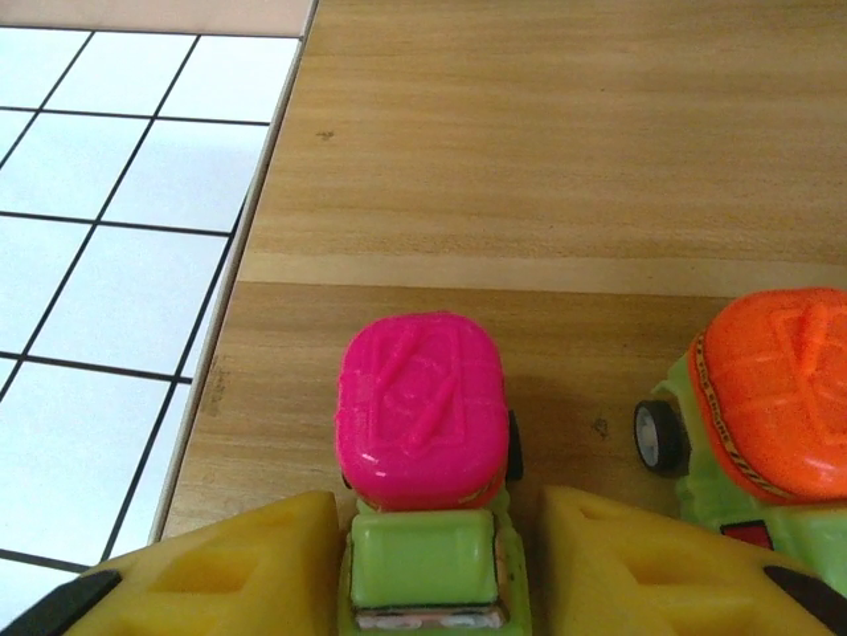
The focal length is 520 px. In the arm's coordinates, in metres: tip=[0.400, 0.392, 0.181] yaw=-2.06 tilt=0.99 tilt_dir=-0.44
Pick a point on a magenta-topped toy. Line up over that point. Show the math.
Magenta-topped toy: pixel (424, 411)
Going straight down, the gripper lands at: (434, 516)
Offset right in the picture ≈ 0.001 m
Offset up in the picture ≈ 0.009 m
Picture right, in the arm's axes = (cos(yaw), sin(yaw)) = (cos(-2.06), sin(-2.06)) = (-0.470, -0.883)
Picture up, in the arm's axes = (-sin(yaw), cos(yaw)) = (0.883, -0.470)
Move = offset right · picture right + offset up · picture up = 0.001 · (-0.470, -0.883) + 0.009 · (0.883, -0.470) = (0.007, -0.005) m
New position = tip + move = (0.400, 0.392) + (0.007, -0.005) = (0.407, 0.387) m
Length of the move = √(0.007² + (-0.005)²) = 0.009 m
Already lined up (within 0.02 m)? 0.009 < 0.02, so yes
